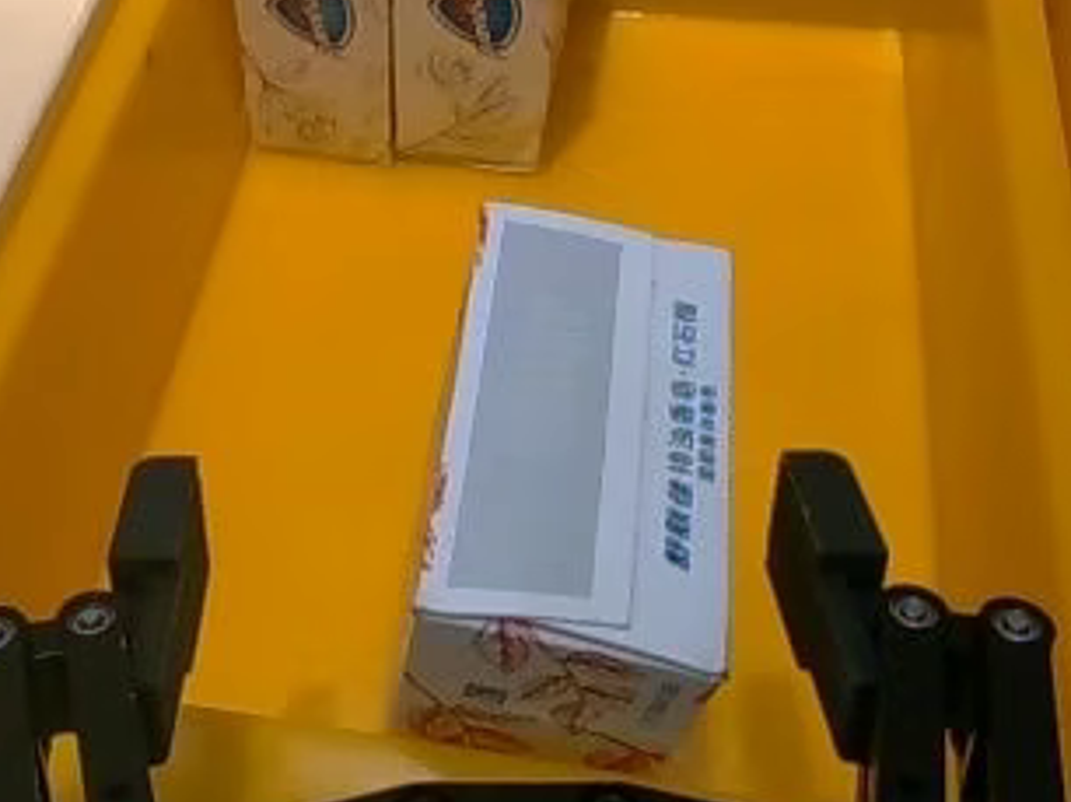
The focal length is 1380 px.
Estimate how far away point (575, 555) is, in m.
0.155
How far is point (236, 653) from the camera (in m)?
0.261
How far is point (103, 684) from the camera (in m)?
0.139
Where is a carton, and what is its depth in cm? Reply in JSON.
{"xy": [565, 635], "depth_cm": 15.1}
